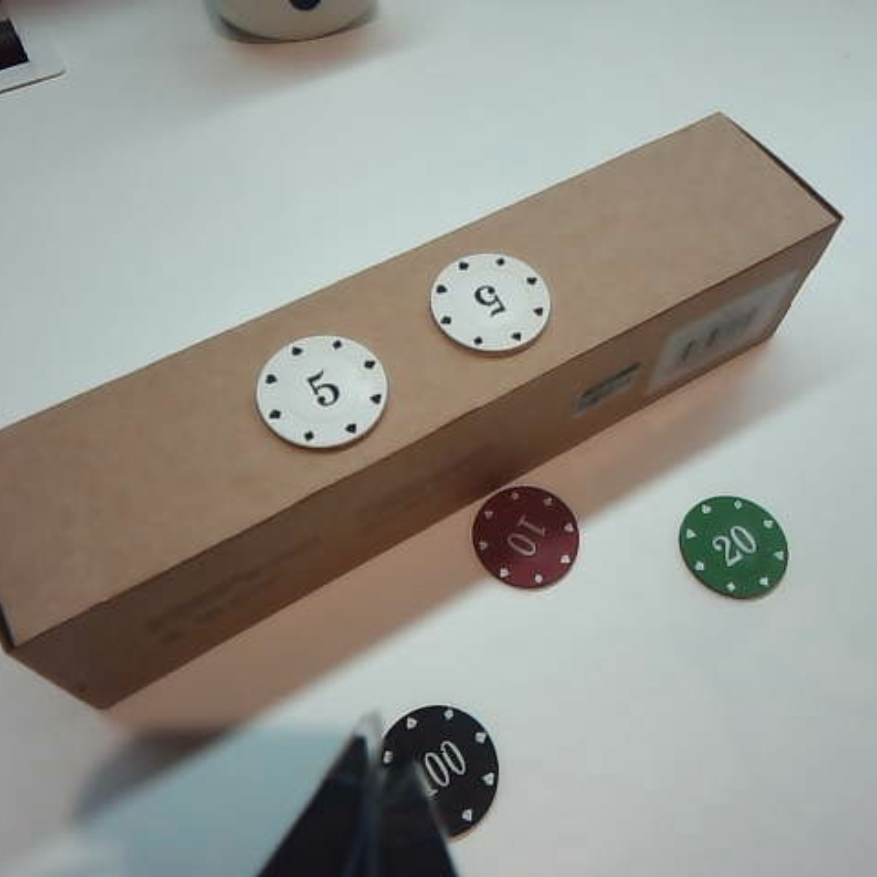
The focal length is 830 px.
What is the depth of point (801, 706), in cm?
27.6
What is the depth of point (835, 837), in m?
0.258
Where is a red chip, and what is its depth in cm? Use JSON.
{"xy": [523, 528], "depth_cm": 30.0}
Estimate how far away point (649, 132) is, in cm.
40.2
